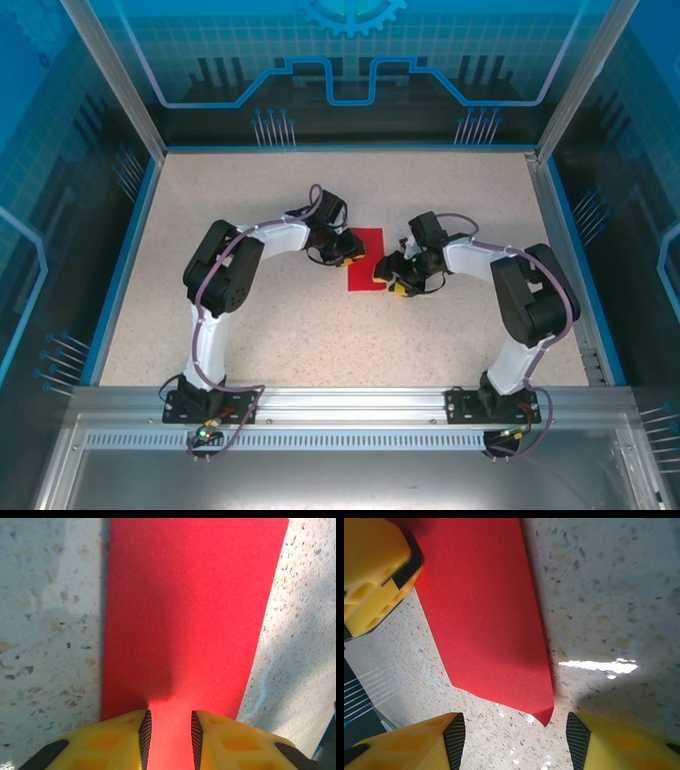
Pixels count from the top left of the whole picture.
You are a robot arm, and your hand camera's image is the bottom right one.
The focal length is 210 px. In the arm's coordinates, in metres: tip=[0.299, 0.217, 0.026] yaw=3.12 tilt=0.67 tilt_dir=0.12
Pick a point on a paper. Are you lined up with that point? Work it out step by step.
Paper: at (486, 623)
Where the gripper would land, going straight down: (538, 698)
Offset right in the image ≈ -0.033 m
Offset up in the image ≈ 0.033 m
Image right, in the arm's axes = (cos(yaw), sin(yaw)) = (cos(3.12), sin(3.12)) = (-1.000, 0.022)
Image up, in the arm's axes = (-sin(yaw), cos(yaw)) = (-0.022, -1.000)
Move = offset right × image right + offset up × image up = -0.033 × (-1.000, 0.022) + 0.033 × (-0.022, -1.000) = (0.032, -0.034) m
New position = tip + move = (0.299, 0.217) + (0.032, -0.034) = (0.331, 0.183) m
Length of the move = √(0.032² + (-0.034)²) = 0.047 m
Lined up (within 0.02 m)? 0.047 ≥ 0.02, so no
